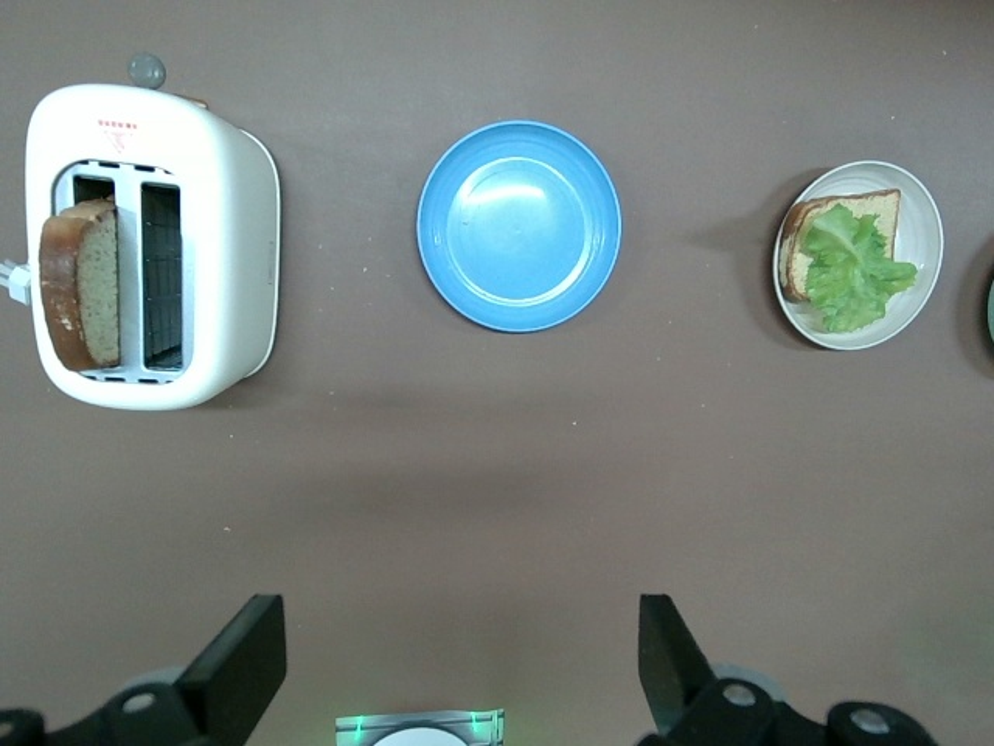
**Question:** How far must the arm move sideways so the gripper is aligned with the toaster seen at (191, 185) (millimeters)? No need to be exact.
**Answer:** Left by 203 mm.

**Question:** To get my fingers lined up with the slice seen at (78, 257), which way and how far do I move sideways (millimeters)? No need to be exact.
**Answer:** Left by 245 mm.

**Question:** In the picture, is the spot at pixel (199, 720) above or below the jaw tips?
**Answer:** Below.

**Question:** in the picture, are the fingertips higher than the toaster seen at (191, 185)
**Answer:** No.

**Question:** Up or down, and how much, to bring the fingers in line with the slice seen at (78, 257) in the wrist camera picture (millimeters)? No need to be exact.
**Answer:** Up by 118 mm.

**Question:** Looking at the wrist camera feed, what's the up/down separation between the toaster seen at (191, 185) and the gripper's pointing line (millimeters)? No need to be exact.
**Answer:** Up by 173 mm.

